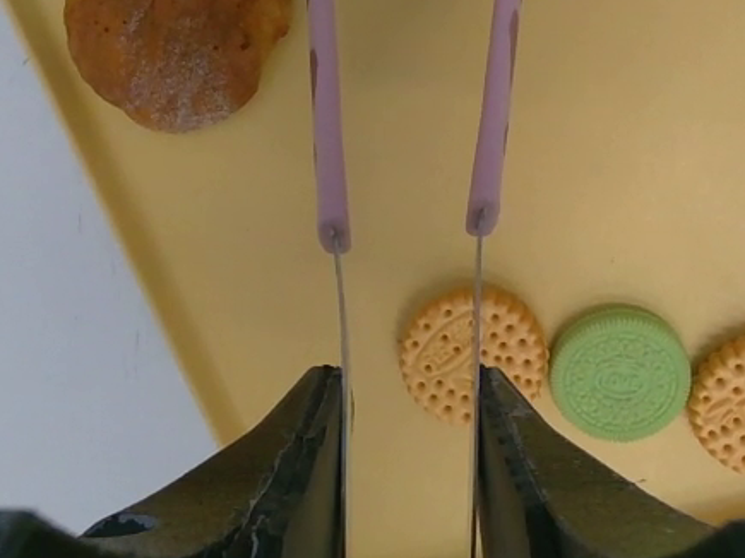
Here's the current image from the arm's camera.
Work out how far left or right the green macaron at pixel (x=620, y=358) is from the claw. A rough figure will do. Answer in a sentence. The left-right offset of the green macaron at pixel (x=620, y=358) with respect to the end effector is 6 cm to the right.
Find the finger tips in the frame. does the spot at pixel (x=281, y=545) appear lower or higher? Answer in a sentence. In the frame, the spot at pixel (x=281, y=545) appears lower than the finger tips.
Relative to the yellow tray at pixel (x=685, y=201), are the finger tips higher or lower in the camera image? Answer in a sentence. In the camera image, the finger tips appear lower than the yellow tray at pixel (x=685, y=201).
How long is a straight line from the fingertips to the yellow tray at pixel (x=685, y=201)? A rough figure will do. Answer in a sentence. From the fingertips, the distance to the yellow tray at pixel (x=685, y=201) comes to 12 cm.
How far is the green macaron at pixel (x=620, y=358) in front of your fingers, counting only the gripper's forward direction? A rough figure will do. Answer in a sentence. The approach depth from the fingertips to the green macaron at pixel (x=620, y=358) is about 5 cm.
